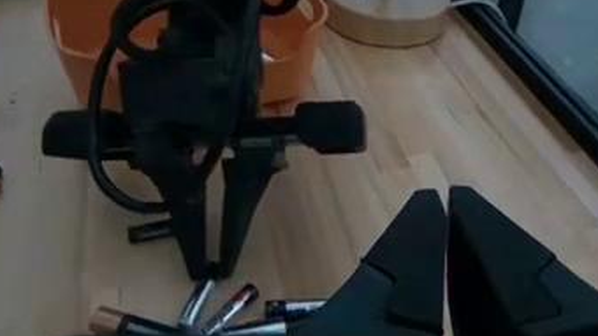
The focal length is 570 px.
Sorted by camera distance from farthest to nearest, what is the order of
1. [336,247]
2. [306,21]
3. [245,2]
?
[306,21] > [336,247] > [245,2]

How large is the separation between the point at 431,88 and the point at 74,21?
316mm

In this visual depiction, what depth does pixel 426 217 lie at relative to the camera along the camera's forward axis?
0.090 metres

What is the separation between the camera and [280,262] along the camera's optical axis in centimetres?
37.3

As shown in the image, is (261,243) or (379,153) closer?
(261,243)

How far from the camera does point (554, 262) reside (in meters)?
0.071

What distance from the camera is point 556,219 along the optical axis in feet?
1.320

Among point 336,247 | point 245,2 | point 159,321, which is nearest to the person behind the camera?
point 245,2

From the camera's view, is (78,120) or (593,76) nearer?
(78,120)

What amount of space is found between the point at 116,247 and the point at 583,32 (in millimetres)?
2421

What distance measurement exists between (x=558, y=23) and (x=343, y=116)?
239.8cm

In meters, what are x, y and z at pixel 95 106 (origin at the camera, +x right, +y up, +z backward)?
(-0.111, 0.035, -0.332)

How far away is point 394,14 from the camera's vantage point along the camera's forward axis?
552mm

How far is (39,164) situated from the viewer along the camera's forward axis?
43.0 cm

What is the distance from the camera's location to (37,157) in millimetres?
436

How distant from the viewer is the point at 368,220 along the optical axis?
400 mm

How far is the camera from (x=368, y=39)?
0.563 metres

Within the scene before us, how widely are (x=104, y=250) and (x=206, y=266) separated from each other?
6.8cm

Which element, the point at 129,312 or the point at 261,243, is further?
the point at 261,243

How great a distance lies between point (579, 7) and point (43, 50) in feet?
8.392

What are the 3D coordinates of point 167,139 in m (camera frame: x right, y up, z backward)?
(-0.069, 0.016, -0.320)

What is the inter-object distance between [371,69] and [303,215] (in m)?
0.197

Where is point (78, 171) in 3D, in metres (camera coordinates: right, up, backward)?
(-0.153, -0.001, -0.427)
